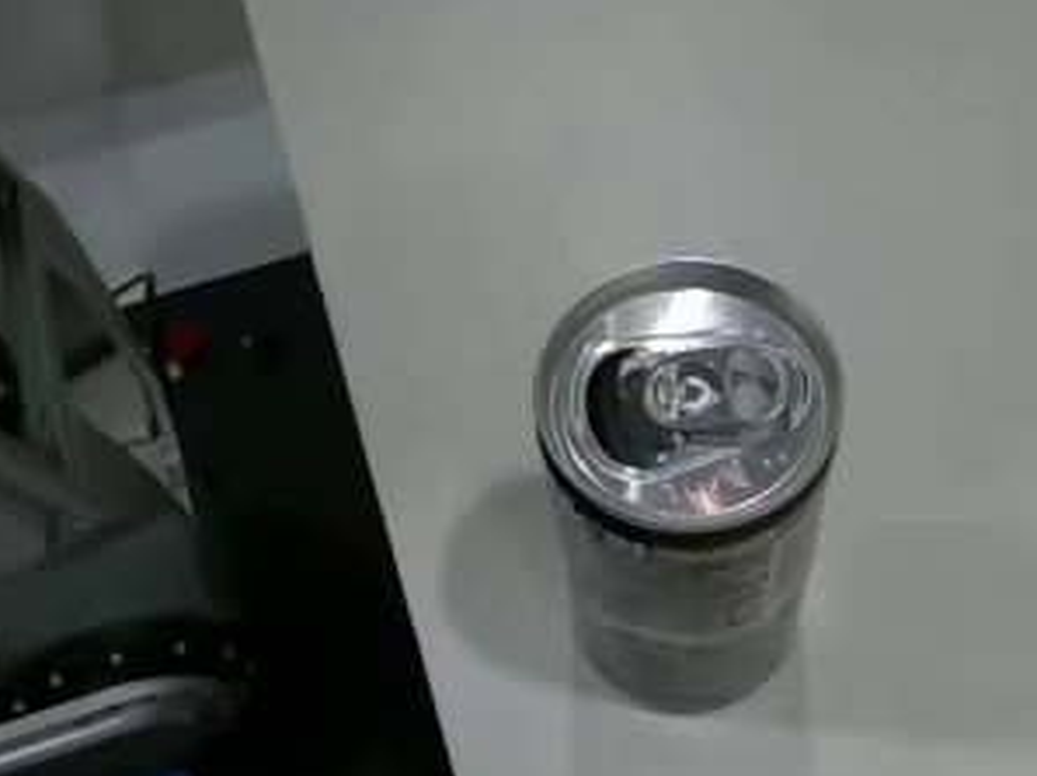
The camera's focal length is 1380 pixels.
- Not the length, the width: how wide is the can at (687, 454) (m)?
- The span of the can at (687, 454) from edge to edge is 0.045 m.
- What's the camera's distance to the can at (687, 454) (m)?
- From the viewpoint of this photo, the can at (687, 454) is 0.225 m away.
